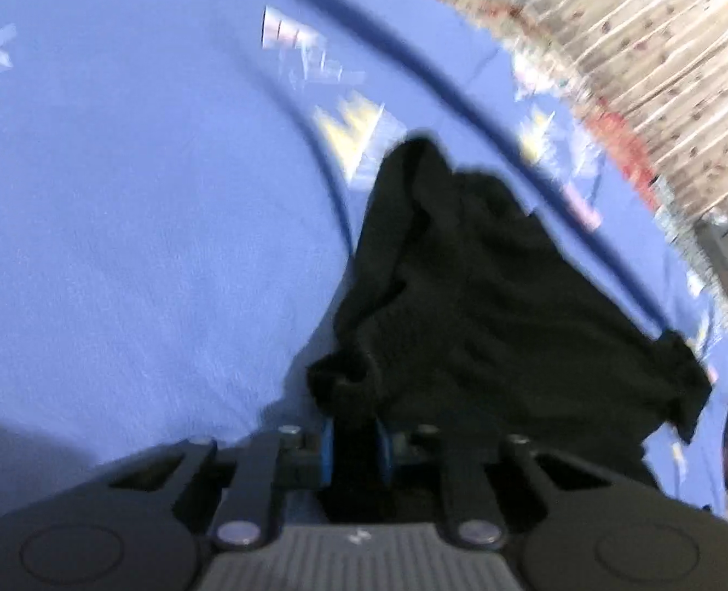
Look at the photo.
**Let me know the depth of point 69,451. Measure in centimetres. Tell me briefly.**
In camera coordinates, point 69,451 has a depth of 9.9 cm.

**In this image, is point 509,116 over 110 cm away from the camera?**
No.

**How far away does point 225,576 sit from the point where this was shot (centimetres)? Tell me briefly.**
The distance between the lens and point 225,576 is 4.7 cm.

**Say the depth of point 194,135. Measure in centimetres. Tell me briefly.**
Point 194,135 has a depth from the camera of 20.1 cm.

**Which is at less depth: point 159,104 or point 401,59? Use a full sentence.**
For point 159,104 versus point 401,59, closer to the camera is point 159,104.

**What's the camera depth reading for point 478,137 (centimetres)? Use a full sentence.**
The distance from the camera to point 478,137 comes out to 47.7 cm.

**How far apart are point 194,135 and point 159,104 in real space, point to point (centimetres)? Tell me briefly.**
Straight-line distance, point 194,135 to point 159,104: 3.4 cm.

